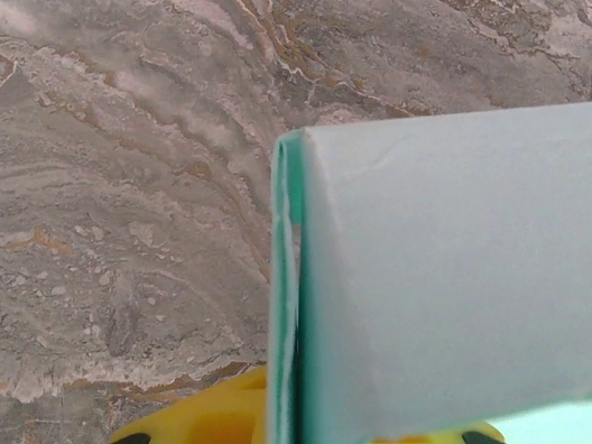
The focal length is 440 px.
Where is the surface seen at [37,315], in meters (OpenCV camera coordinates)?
(-0.089, 0.032, 0.150)

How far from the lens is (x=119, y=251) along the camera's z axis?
0.164 metres

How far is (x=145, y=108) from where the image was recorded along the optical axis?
0.179 m

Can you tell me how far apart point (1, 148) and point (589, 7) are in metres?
0.358

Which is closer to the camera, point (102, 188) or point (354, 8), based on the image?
point (102, 188)

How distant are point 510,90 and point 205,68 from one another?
0.576 ft

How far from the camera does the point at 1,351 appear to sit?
0.145 m

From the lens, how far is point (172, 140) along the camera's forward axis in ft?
0.590

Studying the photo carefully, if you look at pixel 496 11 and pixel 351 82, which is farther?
pixel 496 11

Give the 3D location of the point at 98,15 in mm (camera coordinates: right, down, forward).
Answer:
(-82, -86, 181)

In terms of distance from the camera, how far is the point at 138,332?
16.0cm

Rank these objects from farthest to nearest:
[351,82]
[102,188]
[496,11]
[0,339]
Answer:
[496,11] > [351,82] > [102,188] > [0,339]

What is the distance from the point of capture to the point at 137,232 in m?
0.168

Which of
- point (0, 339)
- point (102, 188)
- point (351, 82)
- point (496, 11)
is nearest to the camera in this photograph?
point (0, 339)

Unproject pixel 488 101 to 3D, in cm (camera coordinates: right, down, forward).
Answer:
(10.8, -6.8, 24.6)

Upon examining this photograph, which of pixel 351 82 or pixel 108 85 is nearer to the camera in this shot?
pixel 108 85

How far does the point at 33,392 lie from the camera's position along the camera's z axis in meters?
0.145

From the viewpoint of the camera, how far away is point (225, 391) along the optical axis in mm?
76

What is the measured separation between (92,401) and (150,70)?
0.130 meters

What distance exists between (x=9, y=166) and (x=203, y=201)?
7.0 centimetres

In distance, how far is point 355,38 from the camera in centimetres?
22.4

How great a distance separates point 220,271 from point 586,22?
0.977ft

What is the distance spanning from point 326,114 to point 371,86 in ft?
0.104
